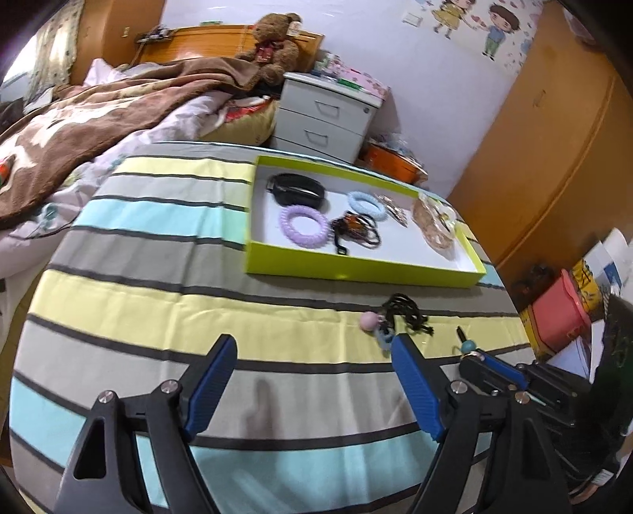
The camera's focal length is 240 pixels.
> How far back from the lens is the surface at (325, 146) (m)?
I'd say 0.942 m.
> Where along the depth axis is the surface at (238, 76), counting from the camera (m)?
Depth: 0.758 m.
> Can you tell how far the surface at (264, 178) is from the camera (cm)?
About 27.1 cm.
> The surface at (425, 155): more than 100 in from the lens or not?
no
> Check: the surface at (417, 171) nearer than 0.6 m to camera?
no
